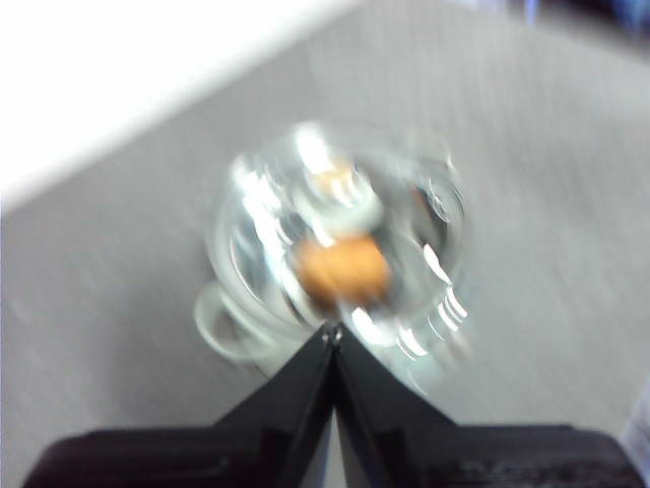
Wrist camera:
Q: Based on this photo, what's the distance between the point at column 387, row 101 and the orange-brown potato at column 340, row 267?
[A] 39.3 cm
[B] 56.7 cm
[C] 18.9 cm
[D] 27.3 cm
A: A
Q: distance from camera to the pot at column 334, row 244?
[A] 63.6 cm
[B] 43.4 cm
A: B
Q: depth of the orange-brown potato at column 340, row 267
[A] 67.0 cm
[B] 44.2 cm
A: B
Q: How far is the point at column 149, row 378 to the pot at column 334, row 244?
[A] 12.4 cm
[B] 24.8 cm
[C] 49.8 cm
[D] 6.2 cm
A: B
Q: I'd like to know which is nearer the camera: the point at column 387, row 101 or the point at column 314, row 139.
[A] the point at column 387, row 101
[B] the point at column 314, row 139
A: B
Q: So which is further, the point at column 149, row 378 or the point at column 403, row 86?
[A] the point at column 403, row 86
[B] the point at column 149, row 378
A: A
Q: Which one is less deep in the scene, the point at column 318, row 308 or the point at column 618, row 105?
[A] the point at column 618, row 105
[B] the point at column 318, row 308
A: B
